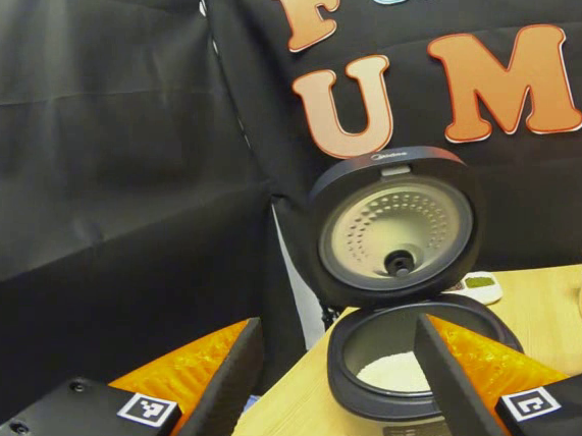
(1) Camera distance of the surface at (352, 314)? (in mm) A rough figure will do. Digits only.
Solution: 443
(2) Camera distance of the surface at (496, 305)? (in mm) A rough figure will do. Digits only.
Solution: 567
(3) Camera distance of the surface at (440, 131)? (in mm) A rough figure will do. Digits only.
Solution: 716
